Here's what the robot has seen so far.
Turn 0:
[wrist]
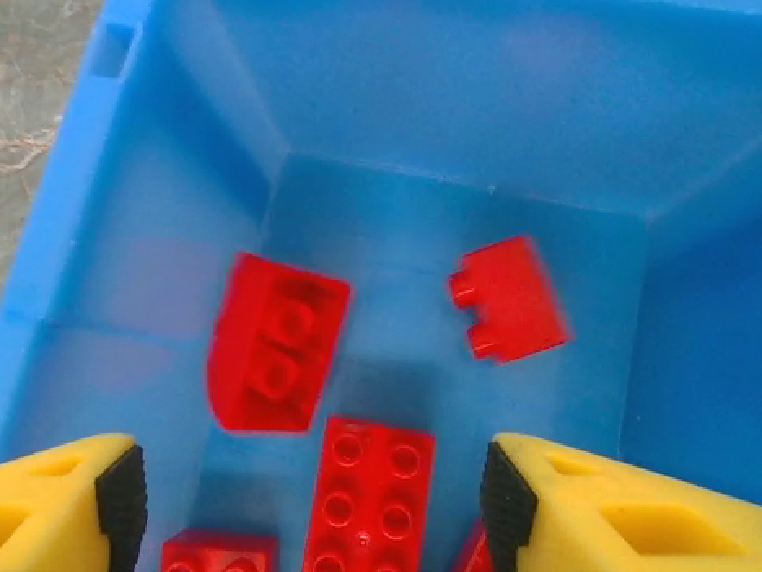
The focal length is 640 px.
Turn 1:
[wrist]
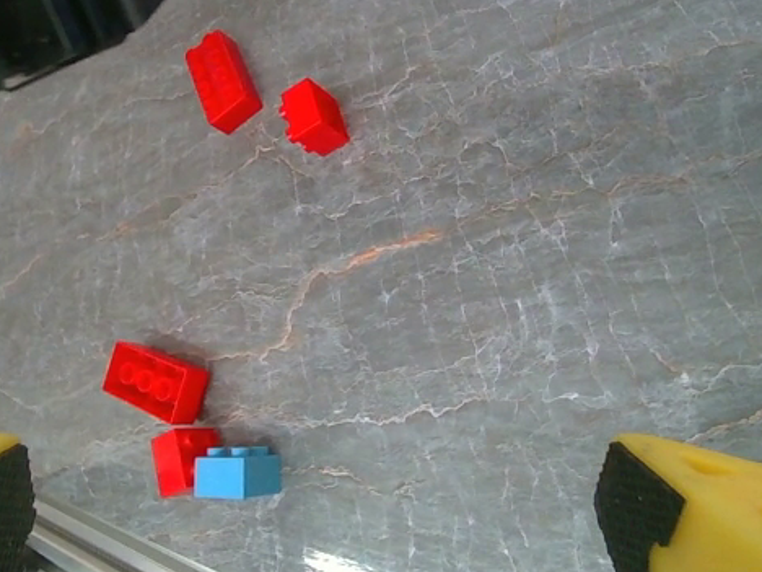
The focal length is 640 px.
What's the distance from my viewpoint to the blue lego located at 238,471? ~0.312 m
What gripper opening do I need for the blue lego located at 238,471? ~0.024 m
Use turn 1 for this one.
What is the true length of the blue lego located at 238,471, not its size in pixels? ~0.043 m
